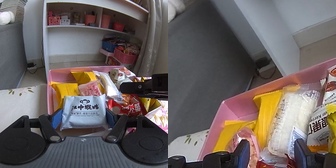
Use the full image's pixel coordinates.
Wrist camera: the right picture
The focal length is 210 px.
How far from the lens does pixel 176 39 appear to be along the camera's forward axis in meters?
0.695

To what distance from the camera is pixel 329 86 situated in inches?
8.10

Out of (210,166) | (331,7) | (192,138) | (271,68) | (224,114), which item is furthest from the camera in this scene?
(271,68)

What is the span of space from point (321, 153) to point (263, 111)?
155 mm

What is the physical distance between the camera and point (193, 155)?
1.145ft

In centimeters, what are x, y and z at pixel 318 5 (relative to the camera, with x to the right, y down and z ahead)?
(33.2, -40.8, 97.0)

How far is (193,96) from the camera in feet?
2.272

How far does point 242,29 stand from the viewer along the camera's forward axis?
1075 mm

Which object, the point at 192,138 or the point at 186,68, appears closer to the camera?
the point at 192,138

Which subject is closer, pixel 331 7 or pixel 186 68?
pixel 186 68

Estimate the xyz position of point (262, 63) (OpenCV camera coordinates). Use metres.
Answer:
(0.058, -0.116, 1.144)

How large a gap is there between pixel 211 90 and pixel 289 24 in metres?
0.570

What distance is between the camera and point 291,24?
1.064m

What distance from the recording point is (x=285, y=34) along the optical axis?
96.7 centimetres

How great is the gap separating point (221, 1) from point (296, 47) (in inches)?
18.21

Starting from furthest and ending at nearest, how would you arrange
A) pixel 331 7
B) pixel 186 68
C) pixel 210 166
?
pixel 331 7 → pixel 186 68 → pixel 210 166

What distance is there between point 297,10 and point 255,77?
425 millimetres

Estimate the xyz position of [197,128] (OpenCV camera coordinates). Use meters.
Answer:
(-0.183, 0.148, 0.664)

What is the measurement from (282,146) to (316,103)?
2.65 inches

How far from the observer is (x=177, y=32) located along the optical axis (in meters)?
0.710

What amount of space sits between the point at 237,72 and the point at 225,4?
0.366 metres

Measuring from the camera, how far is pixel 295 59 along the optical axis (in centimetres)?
96.7
